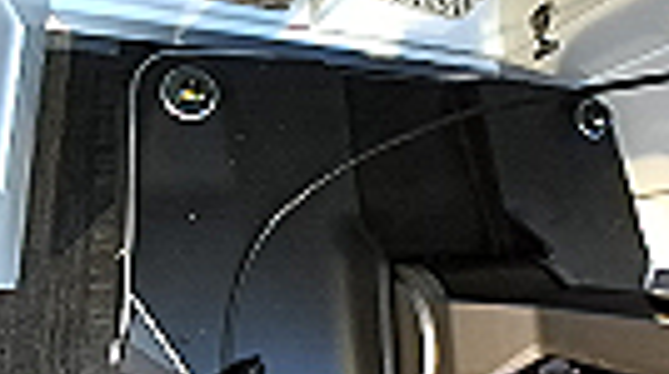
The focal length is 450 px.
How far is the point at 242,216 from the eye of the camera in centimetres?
42.5

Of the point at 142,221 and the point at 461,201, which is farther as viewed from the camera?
the point at 461,201

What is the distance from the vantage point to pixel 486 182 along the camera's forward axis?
1.869 ft

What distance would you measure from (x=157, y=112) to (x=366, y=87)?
0.270 metres

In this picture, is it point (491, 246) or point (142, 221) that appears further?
point (491, 246)

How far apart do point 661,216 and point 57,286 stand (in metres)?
0.849

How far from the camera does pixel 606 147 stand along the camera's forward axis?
25.40 inches

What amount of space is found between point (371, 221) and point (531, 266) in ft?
0.549

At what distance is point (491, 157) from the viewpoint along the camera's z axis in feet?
1.870

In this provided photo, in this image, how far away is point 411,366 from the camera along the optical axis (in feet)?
1.272

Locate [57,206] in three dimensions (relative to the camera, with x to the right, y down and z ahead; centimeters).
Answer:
(-38.9, 2.8, 61.3)

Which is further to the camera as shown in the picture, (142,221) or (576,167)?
(576,167)

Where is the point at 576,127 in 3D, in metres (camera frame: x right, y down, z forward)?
(0.336, -0.083, 0.634)

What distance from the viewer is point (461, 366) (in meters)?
0.343

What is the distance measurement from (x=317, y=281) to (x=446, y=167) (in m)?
0.245

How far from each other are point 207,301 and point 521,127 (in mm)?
453

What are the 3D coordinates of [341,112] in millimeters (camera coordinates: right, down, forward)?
(8, -84, 504)

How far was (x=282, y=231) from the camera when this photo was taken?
0.436 metres

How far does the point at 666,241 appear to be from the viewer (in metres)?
0.645

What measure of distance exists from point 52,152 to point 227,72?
0.338 m

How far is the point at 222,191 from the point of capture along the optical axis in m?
0.425
